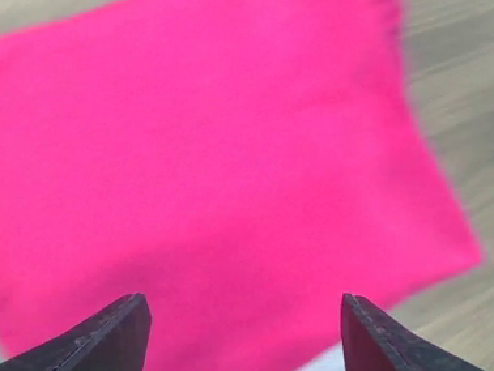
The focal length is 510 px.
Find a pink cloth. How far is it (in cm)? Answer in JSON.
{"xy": [200, 144], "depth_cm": 25.6}
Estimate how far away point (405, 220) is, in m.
0.28
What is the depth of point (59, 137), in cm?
23.0
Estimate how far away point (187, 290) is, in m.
0.24
